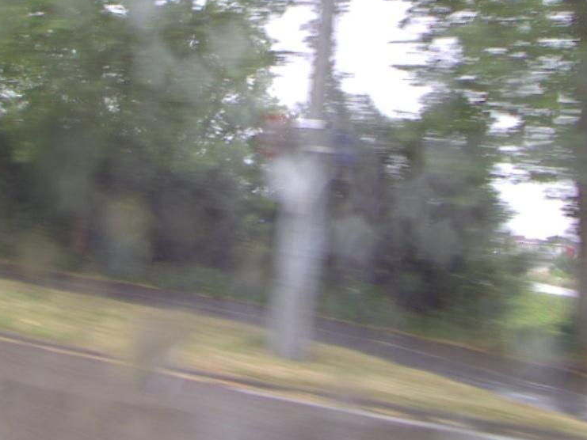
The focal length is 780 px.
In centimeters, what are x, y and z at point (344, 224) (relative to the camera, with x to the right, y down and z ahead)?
(117, 11, 1885)

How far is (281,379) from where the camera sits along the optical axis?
9145mm

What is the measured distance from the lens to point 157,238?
21.0 m

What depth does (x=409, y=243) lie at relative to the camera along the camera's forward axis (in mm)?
19210

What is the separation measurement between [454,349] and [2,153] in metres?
12.7

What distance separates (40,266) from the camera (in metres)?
18.6

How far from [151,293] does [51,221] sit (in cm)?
383

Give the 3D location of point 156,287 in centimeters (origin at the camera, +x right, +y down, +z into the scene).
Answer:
(-314, 149, 1759)

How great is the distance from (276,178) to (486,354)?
8581mm

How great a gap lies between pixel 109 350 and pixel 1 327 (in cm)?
150

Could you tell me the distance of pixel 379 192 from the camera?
19.8 m

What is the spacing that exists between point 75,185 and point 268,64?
7.58m

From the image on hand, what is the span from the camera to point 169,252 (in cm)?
2109

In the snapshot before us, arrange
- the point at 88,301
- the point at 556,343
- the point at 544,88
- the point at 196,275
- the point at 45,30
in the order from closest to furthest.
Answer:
the point at 544,88
the point at 45,30
the point at 88,301
the point at 556,343
the point at 196,275

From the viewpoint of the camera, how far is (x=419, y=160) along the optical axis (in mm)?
18672

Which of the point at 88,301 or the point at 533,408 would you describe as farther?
the point at 88,301

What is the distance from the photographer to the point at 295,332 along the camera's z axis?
10.6 metres

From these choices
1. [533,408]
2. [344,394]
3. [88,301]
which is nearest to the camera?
[344,394]

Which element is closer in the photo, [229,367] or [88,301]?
[229,367]

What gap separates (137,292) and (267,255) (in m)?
4.44

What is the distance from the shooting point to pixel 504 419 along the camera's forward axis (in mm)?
9213

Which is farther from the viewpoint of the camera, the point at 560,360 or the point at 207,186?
the point at 207,186

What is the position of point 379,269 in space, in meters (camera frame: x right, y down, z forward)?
(2.35, 1.34, 22.54)
